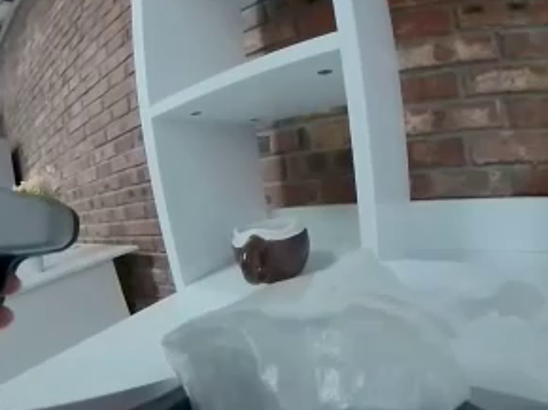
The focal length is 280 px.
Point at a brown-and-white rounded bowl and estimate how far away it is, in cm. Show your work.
Position in the image: (274, 254)
Endpoints: (238, 262), (308, 239)
Size in the image = √((308 − 238)² + (262 − 239)²) = 74 px
Physical size ≈ 8.8 cm
Distance = focal length × physical size ÷ size in the image = 280 × 8.8 ÷ 74 = 33.3 cm
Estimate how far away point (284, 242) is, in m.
0.327
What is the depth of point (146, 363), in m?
0.227
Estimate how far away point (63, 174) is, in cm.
109.6
